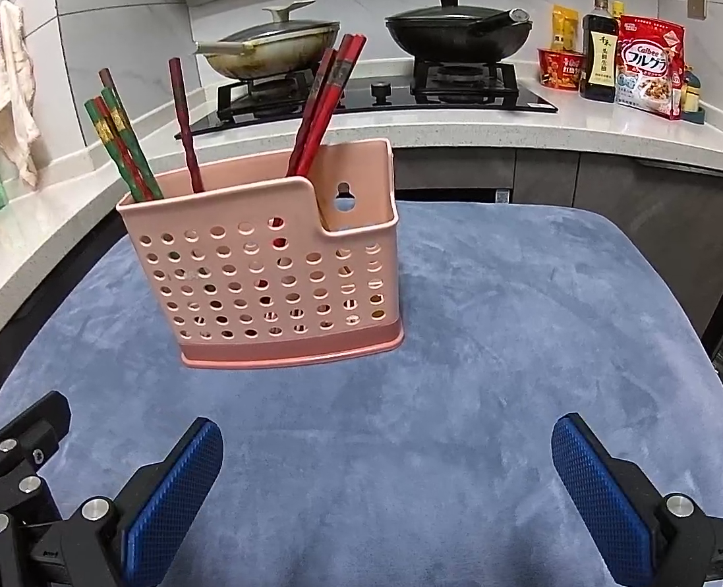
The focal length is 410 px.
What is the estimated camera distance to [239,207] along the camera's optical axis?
0.229 m

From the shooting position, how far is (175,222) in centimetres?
23.4

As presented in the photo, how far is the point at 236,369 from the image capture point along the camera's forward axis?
30.6cm

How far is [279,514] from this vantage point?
211 mm

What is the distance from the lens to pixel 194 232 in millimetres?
241

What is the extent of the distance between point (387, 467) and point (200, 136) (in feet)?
2.384

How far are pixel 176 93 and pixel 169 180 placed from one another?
0.067 metres

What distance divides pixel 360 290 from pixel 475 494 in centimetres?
15.1

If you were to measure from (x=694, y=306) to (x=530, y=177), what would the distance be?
597 millimetres

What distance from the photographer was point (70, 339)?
35.5 cm

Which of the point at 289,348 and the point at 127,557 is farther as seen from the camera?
the point at 289,348

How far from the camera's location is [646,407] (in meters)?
0.233

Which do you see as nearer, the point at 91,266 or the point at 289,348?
the point at 289,348

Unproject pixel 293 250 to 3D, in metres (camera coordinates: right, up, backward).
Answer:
(-0.042, 0.027, -0.251)

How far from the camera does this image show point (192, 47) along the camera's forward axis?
1018mm

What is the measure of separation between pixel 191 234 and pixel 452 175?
515 mm

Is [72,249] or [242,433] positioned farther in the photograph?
[72,249]

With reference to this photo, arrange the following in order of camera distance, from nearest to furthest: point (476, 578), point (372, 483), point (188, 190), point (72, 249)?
point (476, 578)
point (372, 483)
point (188, 190)
point (72, 249)

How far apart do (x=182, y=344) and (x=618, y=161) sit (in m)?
0.719

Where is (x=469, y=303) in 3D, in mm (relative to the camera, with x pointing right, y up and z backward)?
(93, -8, -344)

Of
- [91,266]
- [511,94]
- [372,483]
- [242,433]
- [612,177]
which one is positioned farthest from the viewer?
[511,94]

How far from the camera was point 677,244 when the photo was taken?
676mm

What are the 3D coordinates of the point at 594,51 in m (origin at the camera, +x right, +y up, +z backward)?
(0.521, 0.569, -0.706)
